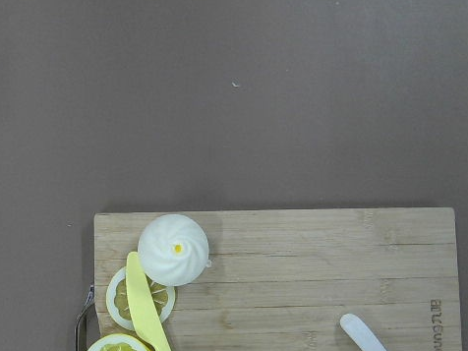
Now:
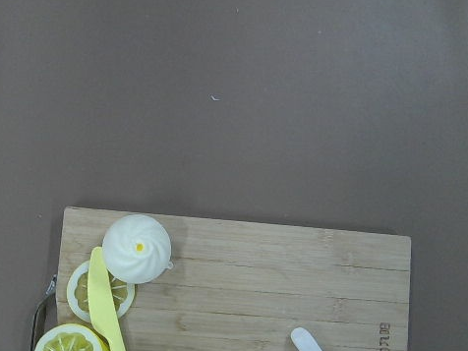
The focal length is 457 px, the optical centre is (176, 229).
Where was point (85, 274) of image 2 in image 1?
[122, 281]
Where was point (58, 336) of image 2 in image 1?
[104, 348]
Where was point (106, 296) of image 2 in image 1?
[147, 302]
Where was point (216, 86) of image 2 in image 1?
[236, 71]
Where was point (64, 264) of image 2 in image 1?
[100, 273]
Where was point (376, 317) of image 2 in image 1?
[425, 294]
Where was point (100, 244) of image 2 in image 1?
[135, 248]
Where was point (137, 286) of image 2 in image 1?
[177, 288]
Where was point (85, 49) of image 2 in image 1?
[96, 48]
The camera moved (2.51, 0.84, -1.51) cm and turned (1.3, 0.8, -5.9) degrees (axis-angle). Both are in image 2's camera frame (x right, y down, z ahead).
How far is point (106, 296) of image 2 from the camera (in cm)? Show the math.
Match in image 1: (147, 302)
Lens distortion: small
Without the rotation = (147, 302) rotated by (-1.3, -0.8, 5.9) degrees = (133, 309)
Disparity in x = 133 - 106 = 27 px
Pixels from centre = 133 - 176 = -43 px
Depth = (focal length × move right - pixels from centre × move ahead) / disparity = (457 × 2.51 - (-43) × (-1.51)) / 27 = (1147.07 - 64.93) / 27 = 1082.14 / 27 = 40.1 cm
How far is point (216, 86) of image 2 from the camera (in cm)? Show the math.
Match in image 1: (236, 71)
Lens distortion: small
Without the rotation = (236, 71) rotated by (-1.3, -0.8, 5.9) degrees = (244, 89)
Disparity in x = 244 - 216 = 28 px
Pixels from centre = 244 - 176 = 68 px
Depth = (focal length × move right - pixels from centre × move ahead) / disparity = (457 × 2.51 - 68 × (-1.51)) / 28 = (1147.07 - (-102.68)) / 28 = 1249.75 / 28 = 44.6 cm
